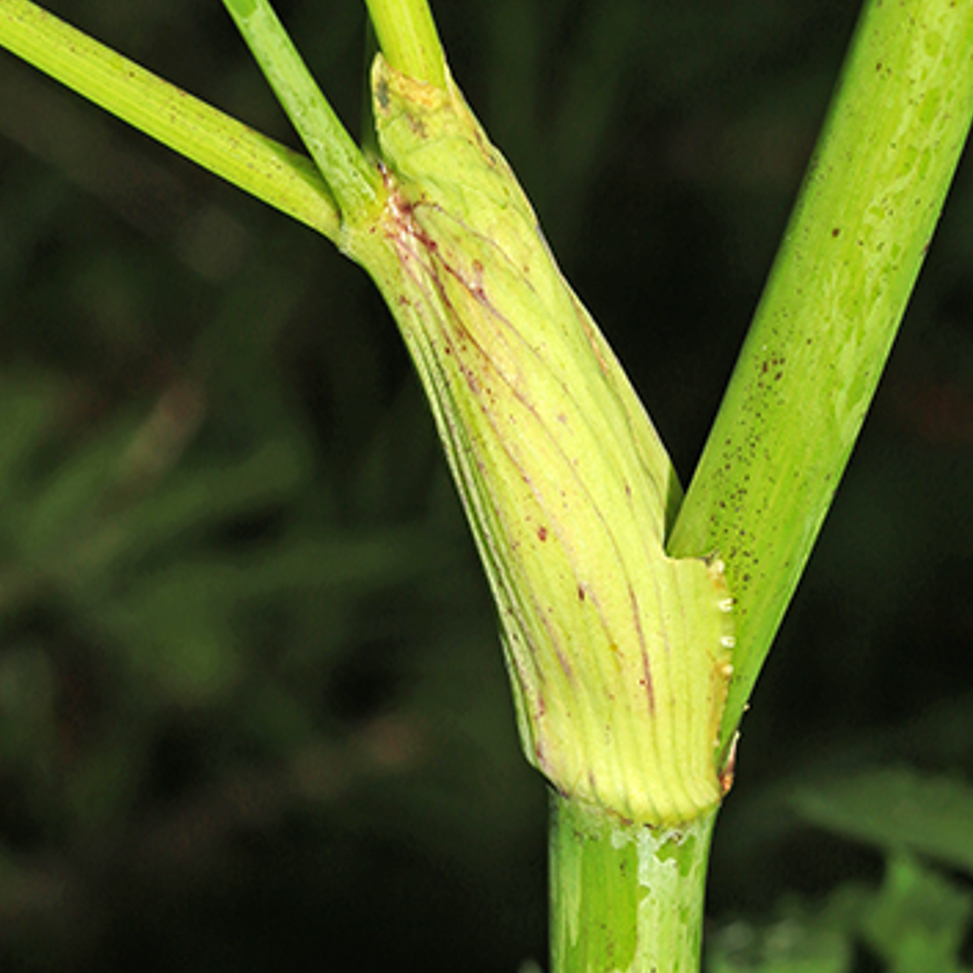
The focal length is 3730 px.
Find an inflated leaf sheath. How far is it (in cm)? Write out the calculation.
Location: (555, 475)
Edge pixels: (384, 67), (676, 822)
Span in pixels = √((676 − 384)² + (822 − 67)²) = 809 px
Physical span ≈ 6.3 cm
Distance from the camera = focal length × physical span ÷ span in pixels = 3730 × 6.3 ÷ 809 = 29.0 cm
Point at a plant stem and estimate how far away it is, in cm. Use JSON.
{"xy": [144, 100], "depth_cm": 28.2}
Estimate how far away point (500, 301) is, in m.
0.288
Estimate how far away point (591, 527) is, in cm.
29.2
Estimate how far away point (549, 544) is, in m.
0.292
